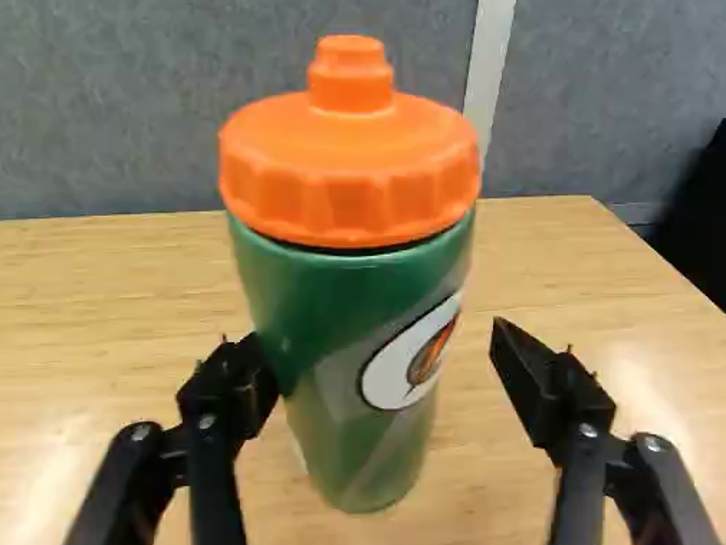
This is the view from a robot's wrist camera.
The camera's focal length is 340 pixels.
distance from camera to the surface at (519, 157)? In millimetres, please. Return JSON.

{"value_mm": 444}

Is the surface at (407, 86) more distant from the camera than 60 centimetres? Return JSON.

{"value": false}

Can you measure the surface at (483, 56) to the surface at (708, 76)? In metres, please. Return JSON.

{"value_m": 0.308}

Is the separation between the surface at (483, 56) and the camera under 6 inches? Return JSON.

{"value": false}

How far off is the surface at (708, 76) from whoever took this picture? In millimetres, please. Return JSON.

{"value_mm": 380}

